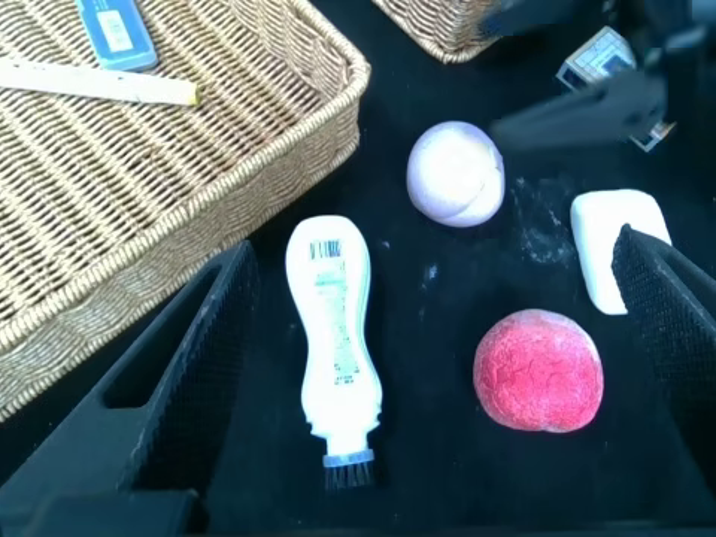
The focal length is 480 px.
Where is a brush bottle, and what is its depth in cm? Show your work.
Pixel: (334, 343)
Edge pixels: (321, 217), (352, 464)
Span in the image = √((352 − 321)² + (464 − 217)²) = 249 px
Real span ≈ 13.6 cm
Distance = focal length × real span ÷ span in the image = 480 × 13.6 ÷ 249 = 26.2 cm
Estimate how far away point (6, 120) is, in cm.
30.1
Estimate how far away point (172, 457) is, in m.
0.074
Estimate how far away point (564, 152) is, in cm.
36.9
